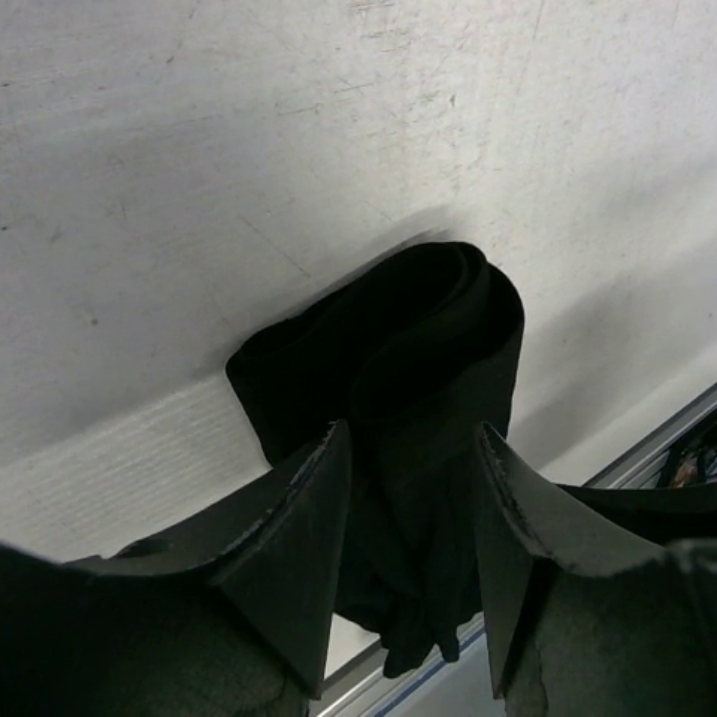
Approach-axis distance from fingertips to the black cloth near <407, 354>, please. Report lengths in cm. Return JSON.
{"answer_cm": 2.3}
